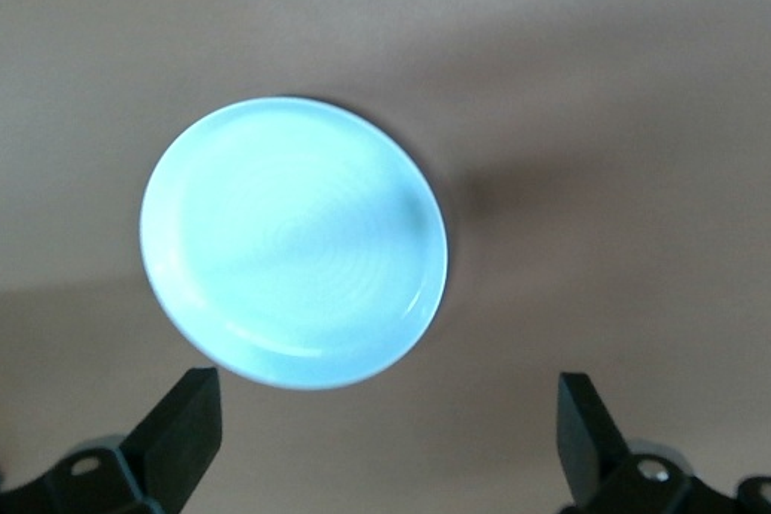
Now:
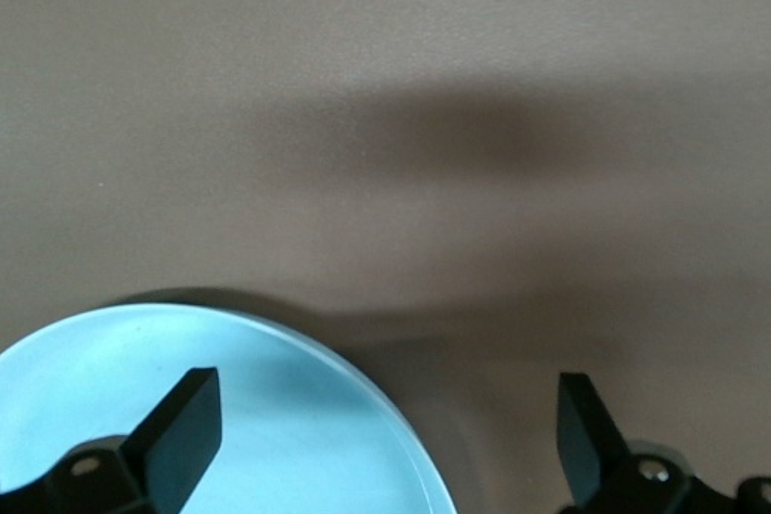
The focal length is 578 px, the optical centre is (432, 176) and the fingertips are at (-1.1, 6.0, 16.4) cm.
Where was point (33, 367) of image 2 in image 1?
[197, 144]
